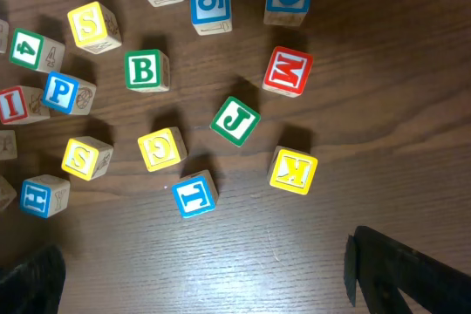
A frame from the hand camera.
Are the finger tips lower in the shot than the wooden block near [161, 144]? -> yes
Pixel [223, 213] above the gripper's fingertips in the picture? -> yes
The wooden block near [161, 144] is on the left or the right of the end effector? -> left
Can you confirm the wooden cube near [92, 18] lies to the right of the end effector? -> no
